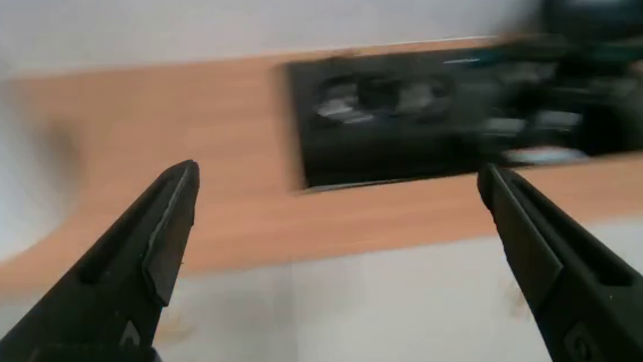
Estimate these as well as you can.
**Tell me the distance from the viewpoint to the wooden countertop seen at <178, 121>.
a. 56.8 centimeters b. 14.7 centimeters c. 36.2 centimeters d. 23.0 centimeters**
a.

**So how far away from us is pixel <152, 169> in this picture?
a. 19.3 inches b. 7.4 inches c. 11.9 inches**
a.

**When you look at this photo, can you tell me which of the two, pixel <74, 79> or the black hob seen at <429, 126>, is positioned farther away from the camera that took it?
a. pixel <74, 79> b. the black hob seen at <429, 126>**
a.

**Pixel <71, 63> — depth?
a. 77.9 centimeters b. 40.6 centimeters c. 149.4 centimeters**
a.

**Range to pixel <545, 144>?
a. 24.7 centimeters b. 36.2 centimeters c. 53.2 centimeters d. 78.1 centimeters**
c.

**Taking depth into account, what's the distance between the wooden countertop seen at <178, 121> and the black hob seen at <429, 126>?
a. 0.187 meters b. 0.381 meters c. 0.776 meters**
b.

